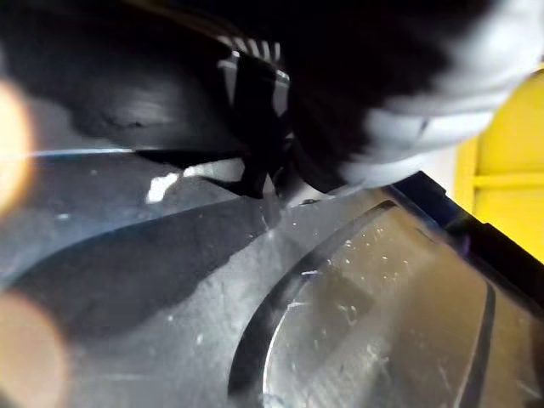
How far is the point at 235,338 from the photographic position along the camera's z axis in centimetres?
8.4

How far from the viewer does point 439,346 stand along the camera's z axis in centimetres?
12.6

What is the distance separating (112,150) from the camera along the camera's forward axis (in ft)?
0.295

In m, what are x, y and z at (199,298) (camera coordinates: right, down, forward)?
(-0.027, 0.029, 0.085)

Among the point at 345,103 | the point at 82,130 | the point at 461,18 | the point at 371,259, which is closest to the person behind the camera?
the point at 461,18

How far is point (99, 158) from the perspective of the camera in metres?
0.089

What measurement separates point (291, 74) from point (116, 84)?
0.059m

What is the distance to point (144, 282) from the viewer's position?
0.264 ft

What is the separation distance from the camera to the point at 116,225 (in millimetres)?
84

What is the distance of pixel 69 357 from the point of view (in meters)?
0.064

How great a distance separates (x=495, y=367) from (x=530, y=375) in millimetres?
24

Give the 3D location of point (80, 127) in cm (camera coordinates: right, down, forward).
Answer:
(-6.4, -2.7, 8.2)

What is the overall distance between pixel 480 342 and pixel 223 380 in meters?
0.150

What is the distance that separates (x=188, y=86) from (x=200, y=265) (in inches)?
2.63

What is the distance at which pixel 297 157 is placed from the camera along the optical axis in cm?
9.2

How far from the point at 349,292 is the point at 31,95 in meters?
0.130

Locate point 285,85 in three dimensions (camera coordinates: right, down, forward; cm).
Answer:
(0.3, -5.5, 11.3)

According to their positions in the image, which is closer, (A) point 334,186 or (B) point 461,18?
(B) point 461,18

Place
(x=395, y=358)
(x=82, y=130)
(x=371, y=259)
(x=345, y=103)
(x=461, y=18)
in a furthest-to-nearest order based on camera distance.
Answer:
(x=371, y=259) > (x=395, y=358) > (x=82, y=130) > (x=345, y=103) > (x=461, y=18)

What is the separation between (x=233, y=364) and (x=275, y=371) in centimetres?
1.4

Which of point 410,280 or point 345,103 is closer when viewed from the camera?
point 345,103

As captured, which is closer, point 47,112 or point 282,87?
point 47,112

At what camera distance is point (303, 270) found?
0.113m
